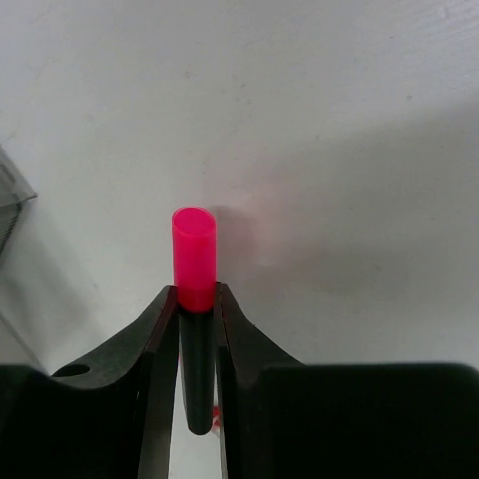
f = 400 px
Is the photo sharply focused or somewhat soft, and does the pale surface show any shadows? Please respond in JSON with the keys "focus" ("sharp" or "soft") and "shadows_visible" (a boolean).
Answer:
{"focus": "soft", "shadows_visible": true}
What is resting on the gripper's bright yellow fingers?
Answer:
The gripper's fingers are black, not yellow.
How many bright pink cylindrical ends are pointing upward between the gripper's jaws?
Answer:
There is one bright pink cylindrical end.
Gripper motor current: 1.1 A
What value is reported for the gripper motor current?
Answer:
1.1 A
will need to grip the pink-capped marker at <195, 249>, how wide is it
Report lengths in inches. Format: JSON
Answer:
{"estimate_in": 0.6}
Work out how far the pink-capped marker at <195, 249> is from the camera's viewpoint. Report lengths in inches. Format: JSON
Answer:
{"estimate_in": 5.3}
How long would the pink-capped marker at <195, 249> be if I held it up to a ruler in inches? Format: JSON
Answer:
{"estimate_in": 1.5}
